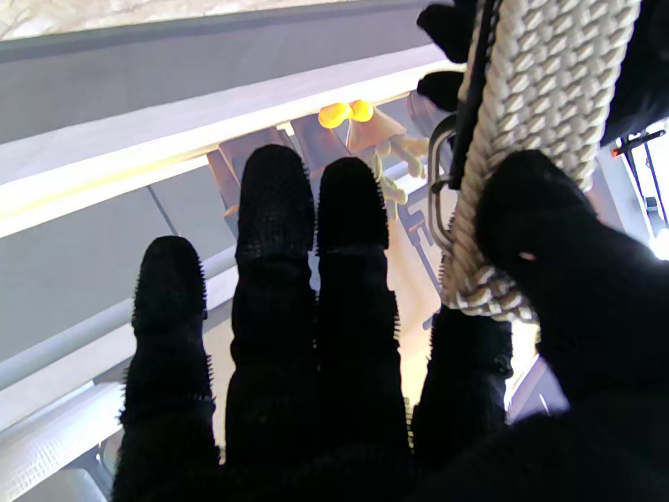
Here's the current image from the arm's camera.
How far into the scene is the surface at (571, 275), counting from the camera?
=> 0.060 m
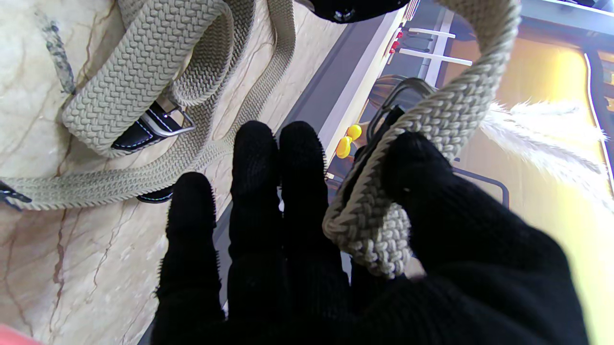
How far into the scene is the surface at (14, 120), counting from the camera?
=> 0.136 m
